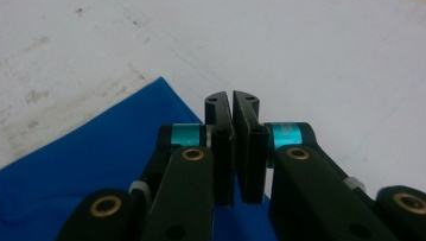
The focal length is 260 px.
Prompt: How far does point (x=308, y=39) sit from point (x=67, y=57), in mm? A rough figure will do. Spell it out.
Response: Two hundred thirty-three millimetres

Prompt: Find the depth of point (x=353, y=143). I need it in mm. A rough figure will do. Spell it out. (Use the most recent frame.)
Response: One hundred eighty-four millimetres

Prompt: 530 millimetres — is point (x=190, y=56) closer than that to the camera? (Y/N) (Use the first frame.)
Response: Y

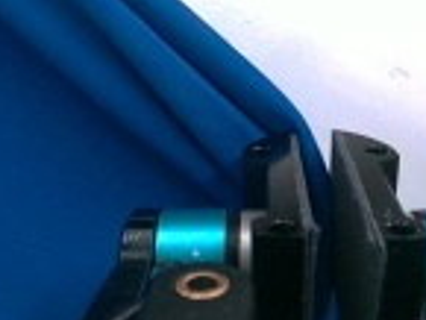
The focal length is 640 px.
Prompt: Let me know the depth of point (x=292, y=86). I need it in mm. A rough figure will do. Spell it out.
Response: Two hundred ten millimetres

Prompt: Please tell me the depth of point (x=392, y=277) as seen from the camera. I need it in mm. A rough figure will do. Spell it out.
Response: Eighty millimetres

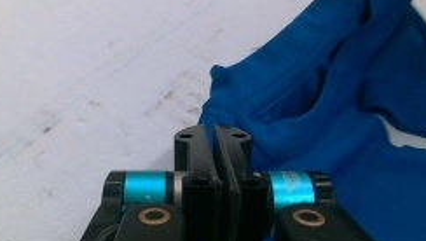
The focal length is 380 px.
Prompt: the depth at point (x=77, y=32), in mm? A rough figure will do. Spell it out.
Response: Two hundred sixty-seven millimetres

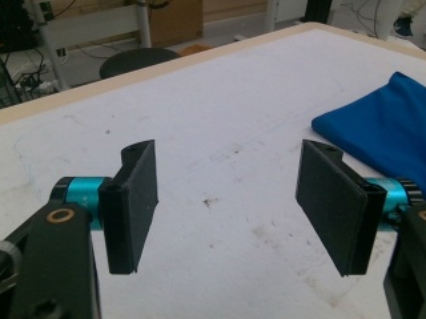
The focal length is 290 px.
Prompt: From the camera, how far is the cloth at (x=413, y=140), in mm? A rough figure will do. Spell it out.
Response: Three hundred twenty-one millimetres

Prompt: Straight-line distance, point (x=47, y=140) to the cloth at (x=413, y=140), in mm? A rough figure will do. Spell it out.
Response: Four hundred six millimetres

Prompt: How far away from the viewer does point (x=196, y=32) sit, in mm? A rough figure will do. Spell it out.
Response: Two thousand three hundred seventy-six millimetres

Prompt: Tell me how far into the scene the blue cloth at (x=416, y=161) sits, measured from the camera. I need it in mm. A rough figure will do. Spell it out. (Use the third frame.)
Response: Two hundred twenty-eight millimetres

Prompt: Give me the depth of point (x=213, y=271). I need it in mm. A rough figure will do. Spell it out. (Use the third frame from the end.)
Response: Seventy-six millimetres

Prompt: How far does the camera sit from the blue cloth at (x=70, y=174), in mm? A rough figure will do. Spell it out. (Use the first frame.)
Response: One hundred eighty-seven millimetres

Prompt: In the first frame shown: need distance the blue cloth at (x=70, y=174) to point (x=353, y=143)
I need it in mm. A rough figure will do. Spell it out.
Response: Two hundred five millimetres

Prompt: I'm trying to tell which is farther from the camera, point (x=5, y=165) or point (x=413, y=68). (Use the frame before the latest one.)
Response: Point (x=413, y=68)

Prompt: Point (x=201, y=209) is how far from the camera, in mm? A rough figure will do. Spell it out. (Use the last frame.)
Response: Two hundred forty-nine millimetres

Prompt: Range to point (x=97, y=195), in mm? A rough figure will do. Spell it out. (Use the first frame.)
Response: Fifty-nine millimetres

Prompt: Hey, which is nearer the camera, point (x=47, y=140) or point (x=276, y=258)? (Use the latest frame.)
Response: Point (x=276, y=258)

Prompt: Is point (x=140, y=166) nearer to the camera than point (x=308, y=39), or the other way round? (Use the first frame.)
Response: Point (x=140, y=166)

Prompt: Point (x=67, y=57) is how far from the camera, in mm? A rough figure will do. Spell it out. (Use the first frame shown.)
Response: Two hundred fifty millimetres

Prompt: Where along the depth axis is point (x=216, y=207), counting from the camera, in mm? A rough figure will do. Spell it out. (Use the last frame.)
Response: Two hundred fifty-one millimetres

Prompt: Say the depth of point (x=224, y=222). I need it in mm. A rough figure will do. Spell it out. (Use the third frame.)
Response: Eighty-nine millimetres

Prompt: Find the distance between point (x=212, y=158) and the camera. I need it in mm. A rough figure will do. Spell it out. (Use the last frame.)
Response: Two hundred ninety-nine millimetres

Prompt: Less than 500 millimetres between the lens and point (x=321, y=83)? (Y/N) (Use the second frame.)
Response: Y

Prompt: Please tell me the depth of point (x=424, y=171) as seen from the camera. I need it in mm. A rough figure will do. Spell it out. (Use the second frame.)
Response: Two hundred four millimetres

